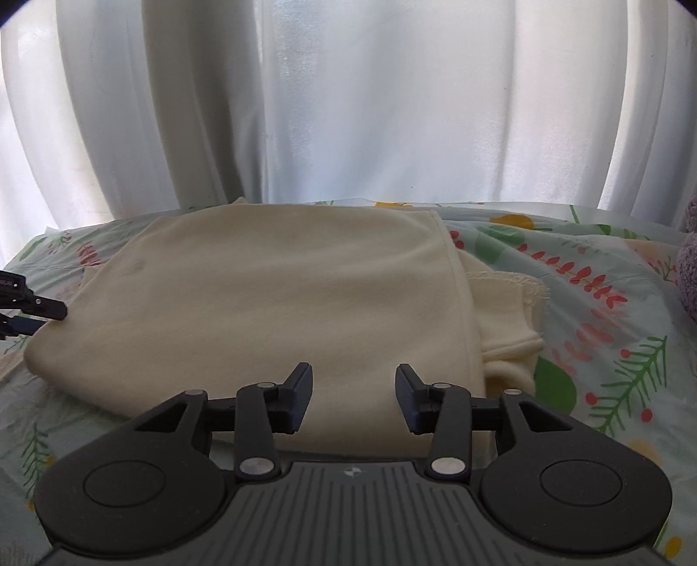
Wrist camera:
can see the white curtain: True
